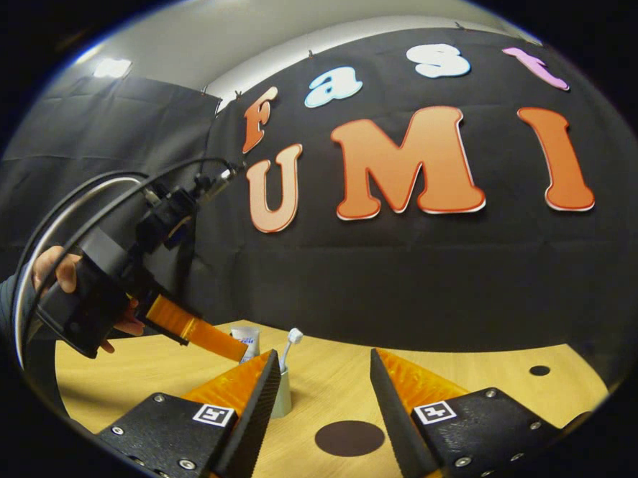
From the camera's viewpoint, is the spot at [255, 362] closer in than the spot at [494, 179]?
Yes.
Is the spot at [311, 190] located more distant from the camera compared to the spot at [259, 401]?
Yes.
Depth estimate for the spot at [451, 156], please. In m, please.
0.428 m.
Ranking the spot at [496, 162] and the spot at [263, 219] by distance from the camera, which comes out farther?
The spot at [263, 219].
Report the point-to-point distance between the spot at [451, 156] and the spot at [263, 219]. In m, please.
0.627 m.
